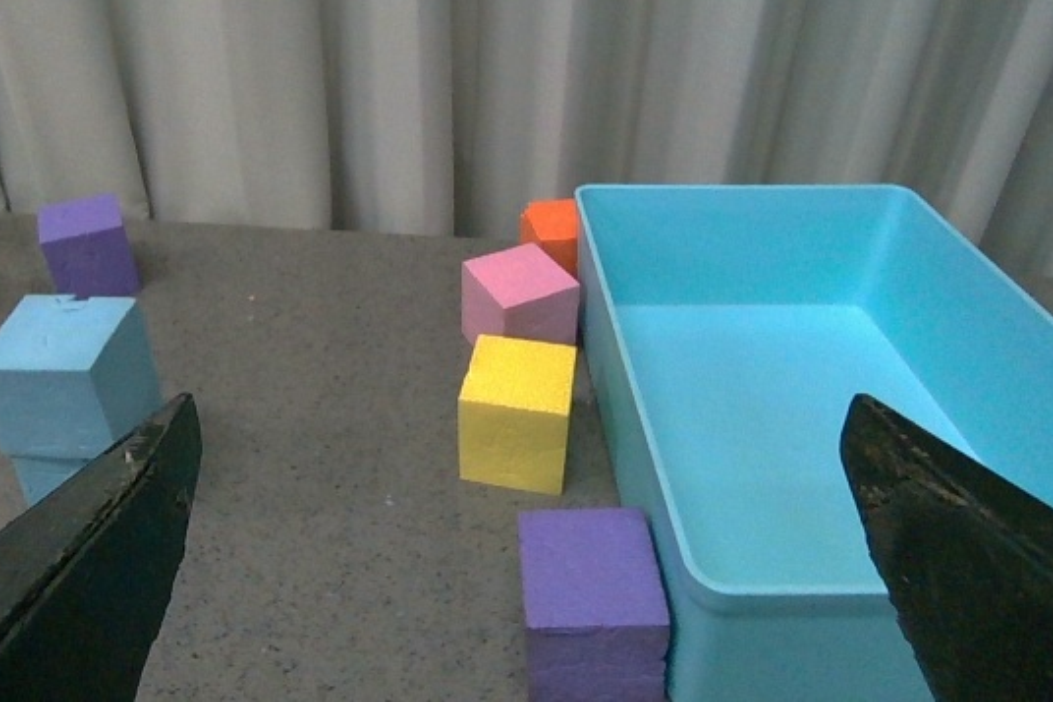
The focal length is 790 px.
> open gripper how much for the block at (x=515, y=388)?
6.0 centimetres
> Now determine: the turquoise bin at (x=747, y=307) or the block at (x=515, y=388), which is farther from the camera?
The turquoise bin
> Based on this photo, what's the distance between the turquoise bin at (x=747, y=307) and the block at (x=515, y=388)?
26.3 centimetres
